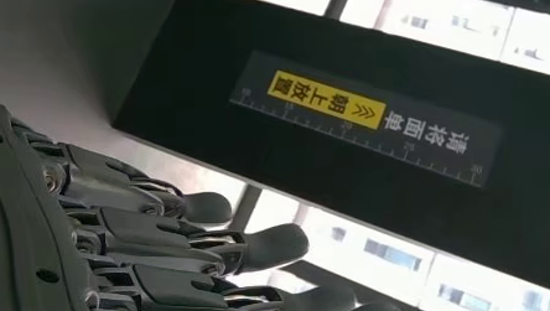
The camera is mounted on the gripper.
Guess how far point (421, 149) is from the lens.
382 mm
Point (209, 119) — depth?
426 mm
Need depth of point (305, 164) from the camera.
399 mm
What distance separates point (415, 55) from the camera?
400 mm
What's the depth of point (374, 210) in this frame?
380 mm
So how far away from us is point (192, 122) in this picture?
429 mm
